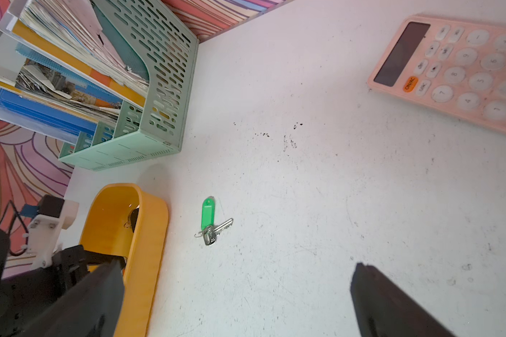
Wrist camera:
Please give the horizontal and the vertical move that line up the jaws with the calculator. 22.5 cm to the right and 4.1 cm up
How much more must the gripper move forward for its fingers to be level with the calculator? 15.1 cm
